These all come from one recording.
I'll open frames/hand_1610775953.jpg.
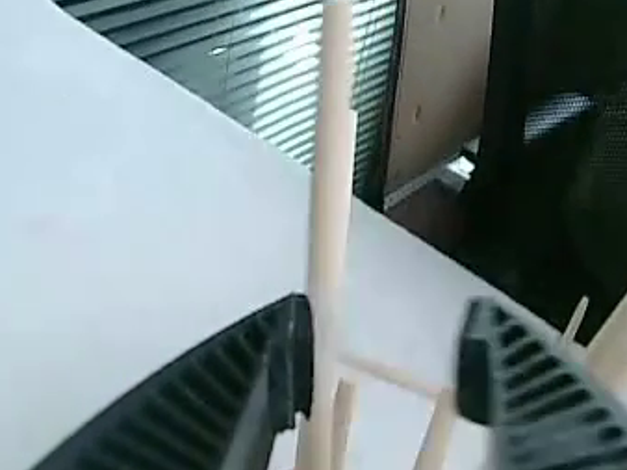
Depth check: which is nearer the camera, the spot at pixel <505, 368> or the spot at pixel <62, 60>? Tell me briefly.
The spot at pixel <505, 368>, it seems.

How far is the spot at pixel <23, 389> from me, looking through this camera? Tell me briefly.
Roughly 37.8 centimeters from the viewpoint.

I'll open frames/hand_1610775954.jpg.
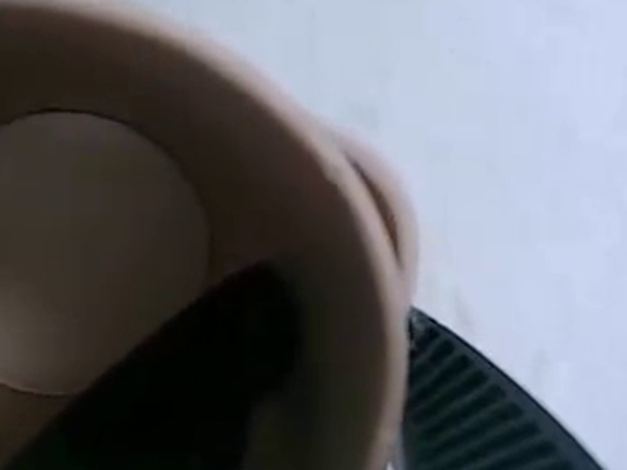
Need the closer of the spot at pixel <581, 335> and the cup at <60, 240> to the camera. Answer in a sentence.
That's the cup at <60, 240>.

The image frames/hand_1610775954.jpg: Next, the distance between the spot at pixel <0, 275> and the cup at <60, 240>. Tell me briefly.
About 1.4 centimeters, straight-line.

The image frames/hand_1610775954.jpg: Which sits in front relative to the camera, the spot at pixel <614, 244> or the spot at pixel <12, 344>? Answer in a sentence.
The spot at pixel <12, 344> is nearer.

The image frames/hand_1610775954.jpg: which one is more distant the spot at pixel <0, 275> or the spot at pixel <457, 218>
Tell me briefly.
Probably the spot at pixel <457, 218>.

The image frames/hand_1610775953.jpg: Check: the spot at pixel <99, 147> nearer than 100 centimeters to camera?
Yes.

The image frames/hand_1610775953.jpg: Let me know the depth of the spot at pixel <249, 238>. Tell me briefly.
Looks like 47.6 centimeters.

